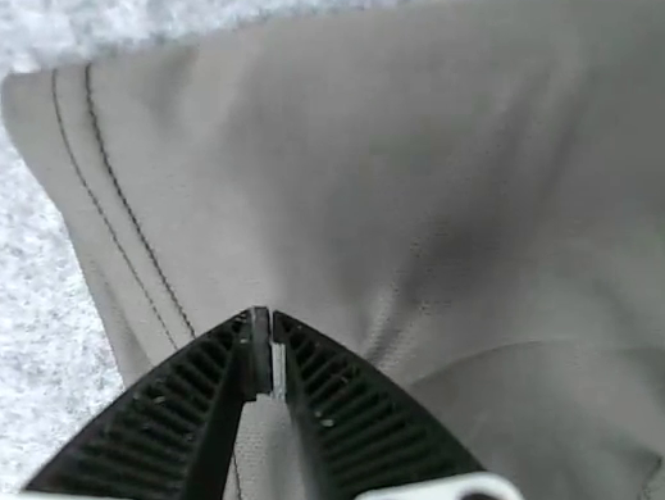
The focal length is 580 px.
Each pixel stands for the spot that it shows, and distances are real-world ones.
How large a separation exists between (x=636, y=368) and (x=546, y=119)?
78mm

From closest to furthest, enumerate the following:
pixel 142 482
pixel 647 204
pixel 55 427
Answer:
pixel 142 482, pixel 647 204, pixel 55 427

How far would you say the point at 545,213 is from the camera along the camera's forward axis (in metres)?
0.14

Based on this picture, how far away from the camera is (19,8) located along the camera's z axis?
0.12m

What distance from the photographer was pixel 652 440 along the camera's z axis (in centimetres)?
17.3

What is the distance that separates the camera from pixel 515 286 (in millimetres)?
150

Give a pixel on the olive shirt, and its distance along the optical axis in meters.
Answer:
[410,160], 0.132 meters

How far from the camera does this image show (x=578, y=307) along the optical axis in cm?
15.4

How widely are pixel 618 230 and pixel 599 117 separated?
0.094 feet

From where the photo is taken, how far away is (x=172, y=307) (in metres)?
0.14

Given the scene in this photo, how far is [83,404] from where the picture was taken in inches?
6.72

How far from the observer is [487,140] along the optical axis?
0.13m

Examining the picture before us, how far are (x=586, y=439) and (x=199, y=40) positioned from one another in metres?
0.15

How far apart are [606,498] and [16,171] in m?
0.18

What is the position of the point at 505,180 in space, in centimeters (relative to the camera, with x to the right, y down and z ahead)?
(3.9, -1.6, 13.6)

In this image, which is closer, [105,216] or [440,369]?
[105,216]

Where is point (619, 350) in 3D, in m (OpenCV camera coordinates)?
(0.075, 0.026, 0.160)
